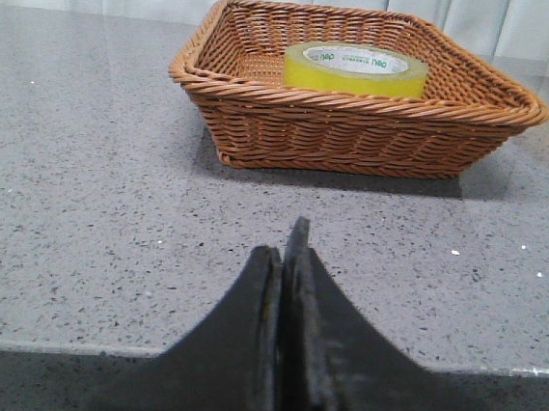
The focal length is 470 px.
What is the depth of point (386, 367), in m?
0.07
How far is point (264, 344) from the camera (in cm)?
7.8
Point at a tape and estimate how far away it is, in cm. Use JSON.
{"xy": [320, 73], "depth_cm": 32.7}
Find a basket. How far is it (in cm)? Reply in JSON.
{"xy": [264, 123], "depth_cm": 28.8}
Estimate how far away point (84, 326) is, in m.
0.19
